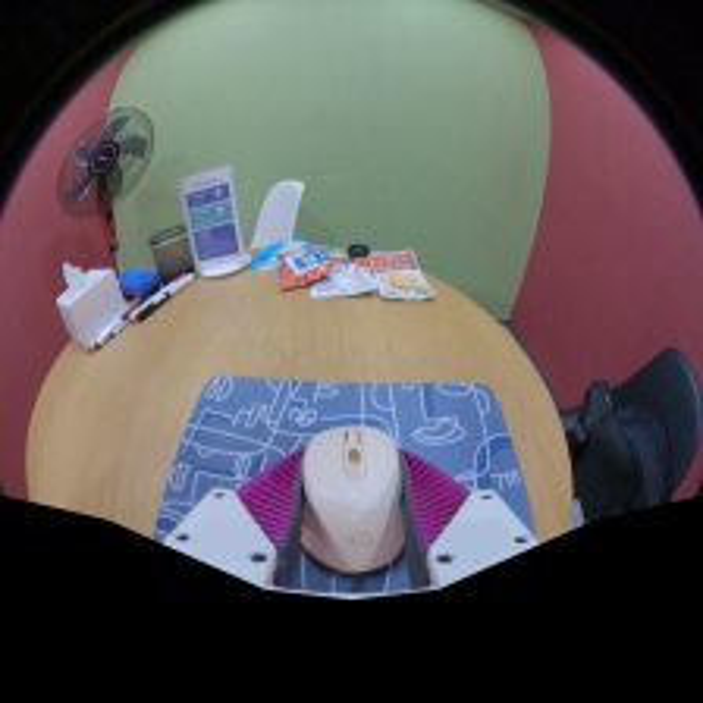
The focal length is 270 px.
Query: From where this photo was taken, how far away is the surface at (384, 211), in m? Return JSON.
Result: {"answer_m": 1.145}
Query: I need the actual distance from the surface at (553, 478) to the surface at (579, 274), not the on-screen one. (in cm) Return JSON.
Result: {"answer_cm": 124.6}
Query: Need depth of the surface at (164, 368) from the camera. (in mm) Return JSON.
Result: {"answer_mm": 275}
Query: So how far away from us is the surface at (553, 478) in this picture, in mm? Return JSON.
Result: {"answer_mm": 180}
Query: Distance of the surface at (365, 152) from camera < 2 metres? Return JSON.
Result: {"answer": true}
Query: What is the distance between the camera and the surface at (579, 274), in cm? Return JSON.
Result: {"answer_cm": 91.4}
